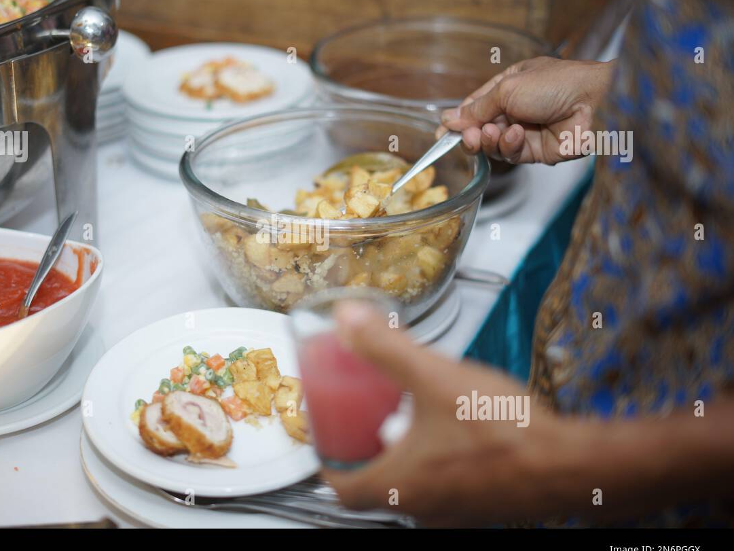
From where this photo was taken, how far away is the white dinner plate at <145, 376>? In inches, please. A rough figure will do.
46 inches, roughly.

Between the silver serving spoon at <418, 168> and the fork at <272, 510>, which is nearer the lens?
Going with the fork.

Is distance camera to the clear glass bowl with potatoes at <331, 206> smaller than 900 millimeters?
No.

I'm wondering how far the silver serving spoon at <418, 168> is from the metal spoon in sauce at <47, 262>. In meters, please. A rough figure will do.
The distance is about 0.41 meters.

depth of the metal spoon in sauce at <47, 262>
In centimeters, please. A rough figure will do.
Approximately 124 centimeters.

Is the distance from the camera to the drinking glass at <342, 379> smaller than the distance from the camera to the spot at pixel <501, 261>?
Yes.

